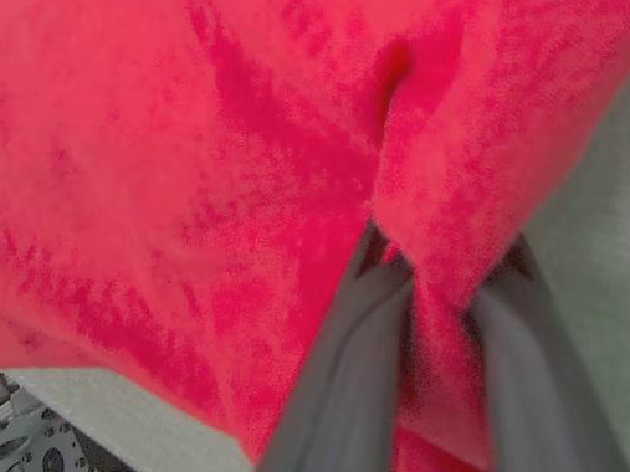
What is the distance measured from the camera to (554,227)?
0.344 ft

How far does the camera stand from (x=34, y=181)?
16.5 cm

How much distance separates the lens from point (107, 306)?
0.160 meters

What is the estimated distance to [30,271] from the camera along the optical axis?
6.72 inches

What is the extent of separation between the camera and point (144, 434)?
179 mm

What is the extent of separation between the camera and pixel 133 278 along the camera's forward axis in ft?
0.508

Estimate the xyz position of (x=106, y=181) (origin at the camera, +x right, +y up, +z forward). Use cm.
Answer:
(-4.6, 1.3, 14.8)

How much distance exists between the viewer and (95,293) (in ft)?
0.532

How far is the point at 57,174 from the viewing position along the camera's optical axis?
0.160 metres

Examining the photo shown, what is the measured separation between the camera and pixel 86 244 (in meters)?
0.162
